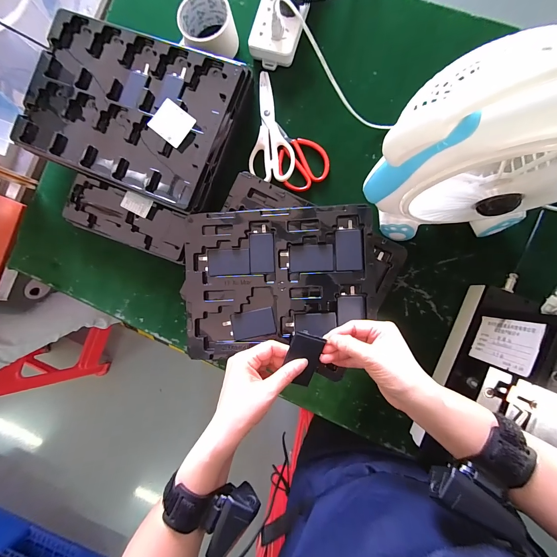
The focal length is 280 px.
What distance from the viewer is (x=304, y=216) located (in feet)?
1.337

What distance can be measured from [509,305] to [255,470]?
1.056 m

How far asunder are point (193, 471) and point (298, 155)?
458 millimetres

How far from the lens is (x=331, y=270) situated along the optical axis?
0.404 meters

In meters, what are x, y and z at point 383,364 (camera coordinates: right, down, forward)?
(0.107, 0.088, 0.284)

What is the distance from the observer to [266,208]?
0.414 m

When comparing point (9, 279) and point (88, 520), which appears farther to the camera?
point (88, 520)

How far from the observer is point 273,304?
41.3 centimetres

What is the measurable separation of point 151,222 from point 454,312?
0.520m

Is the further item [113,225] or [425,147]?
[113,225]

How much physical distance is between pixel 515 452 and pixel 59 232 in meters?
0.709

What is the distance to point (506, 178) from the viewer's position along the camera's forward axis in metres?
0.291

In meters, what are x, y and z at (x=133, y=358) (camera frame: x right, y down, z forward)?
(-0.730, 0.402, 1.397)

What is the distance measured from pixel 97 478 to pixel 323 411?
1457 millimetres

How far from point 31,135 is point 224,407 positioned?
546mm

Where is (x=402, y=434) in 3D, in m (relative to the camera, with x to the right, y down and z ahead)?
(0.197, 0.248, 0.442)

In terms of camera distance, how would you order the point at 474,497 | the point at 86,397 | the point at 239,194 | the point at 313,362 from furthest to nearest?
the point at 86,397
the point at 239,194
the point at 313,362
the point at 474,497

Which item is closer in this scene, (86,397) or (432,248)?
(432,248)

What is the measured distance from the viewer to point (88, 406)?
4.269ft

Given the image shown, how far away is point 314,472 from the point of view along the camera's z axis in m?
0.433

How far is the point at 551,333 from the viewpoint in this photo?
0.262 metres

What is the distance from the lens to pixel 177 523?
10.72 inches

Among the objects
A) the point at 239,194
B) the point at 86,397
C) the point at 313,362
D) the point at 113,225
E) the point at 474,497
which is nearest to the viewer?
the point at 474,497
